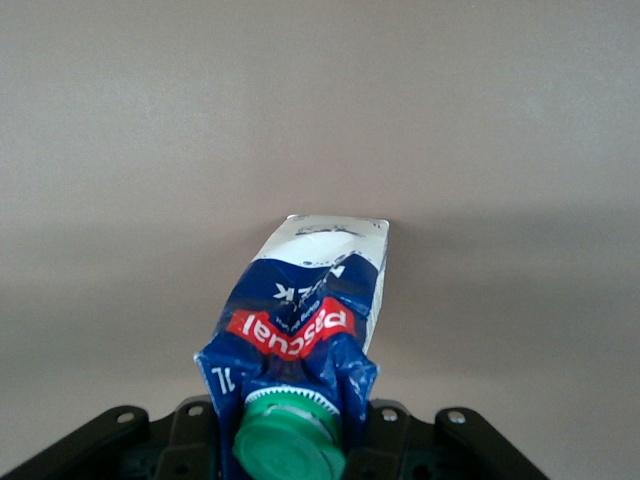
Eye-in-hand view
closest to cam between the spot at pixel (613, 350) and the spot at pixel (347, 319)? Answer: spot at pixel (347, 319)
How far does the camera sit from the spot at pixel (556, 178) in cm? Roughly is fine. Digits only. Answer: 28
What distance is there between the spot at pixel (269, 370) and the spot at pixel (347, 319) in cm? Roughly is fine. Digits only. Answer: 3
What's the z-distance of the spot at pixel (608, 133) from the camera in cm? Roughly is fine. Digits only. Answer: 27
What's the z-distance of the spot at pixel (269, 370) from the camera in cm? Roughly is fine. Digits only. Answer: 12
What's the distance to the spot at pixel (238, 118) from the camera position in cm? Roughly is fine. Digits only. Answer: 29
